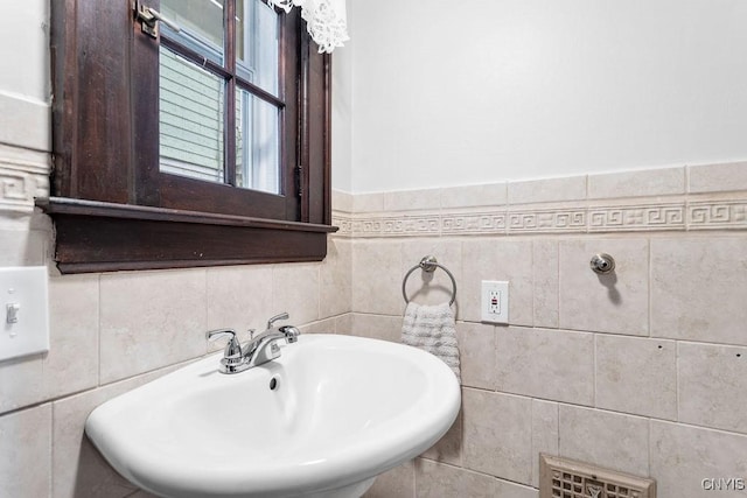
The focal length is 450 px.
What's the depth of the white hand towel in this frame? Answer in m. No need to be exact. Just the number.
1.15

Which is further into the scene, the chrome faucet or pixel <607, 100>?
pixel <607, 100>

If I'm looking through this camera, how far away is the chrome towel ring near <430, 268>? Answer in m. No need to be exact. Just the number.
1.22

What's the range from the camera to the white outlet cover near <490, 306>? Answer in m. No need to be exact. Just the number.
1.14

If you stretched a string from the white hand towel near <432, 332> straight to the white outlet cover near <490, 306>, how long would it be? Answer in m. No need to be exact. Just the number.
0.16

